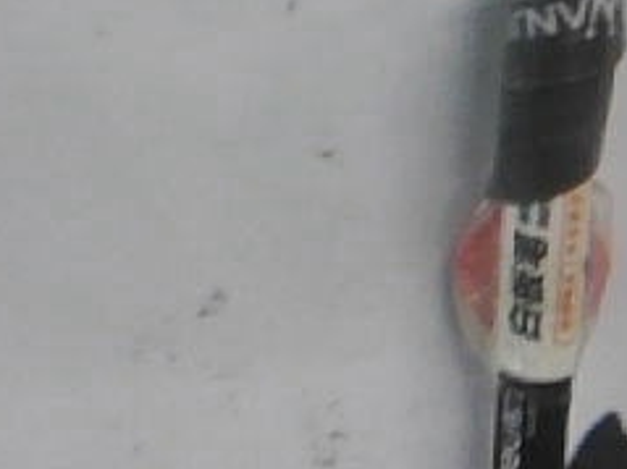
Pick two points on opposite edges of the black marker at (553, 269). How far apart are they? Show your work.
Physical span ~ 2.8 cm
Opposite edges: (456, 253), (606, 278)
Span in pixels = sqrt((606 - 456)**2 + (278 - 253)**2) = 152 px
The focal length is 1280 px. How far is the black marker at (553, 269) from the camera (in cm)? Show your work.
Distance from the camera = focal length * physical span / span in pixels = 1280 * 2.8 / 152 = 23.6 cm
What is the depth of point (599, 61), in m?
0.21
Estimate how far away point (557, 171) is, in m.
0.22
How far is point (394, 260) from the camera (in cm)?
25.6
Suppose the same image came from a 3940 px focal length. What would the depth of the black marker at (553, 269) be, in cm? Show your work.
Distance from the camera = focal length * physical span / span in pixels = 3940 * 2.8 / 152 = 72.6 cm
